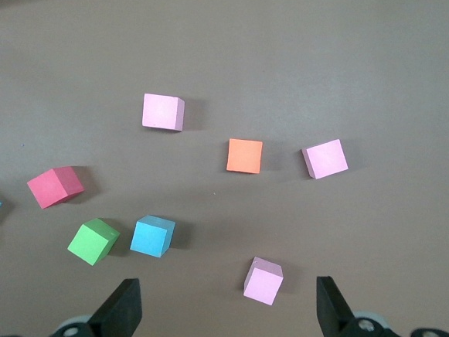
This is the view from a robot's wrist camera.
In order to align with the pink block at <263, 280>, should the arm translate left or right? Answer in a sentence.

The answer is right.

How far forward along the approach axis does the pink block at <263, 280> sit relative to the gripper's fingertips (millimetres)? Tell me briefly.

Around 389 mm to go.

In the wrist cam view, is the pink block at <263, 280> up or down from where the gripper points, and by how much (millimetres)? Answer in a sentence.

It's 196 mm down.

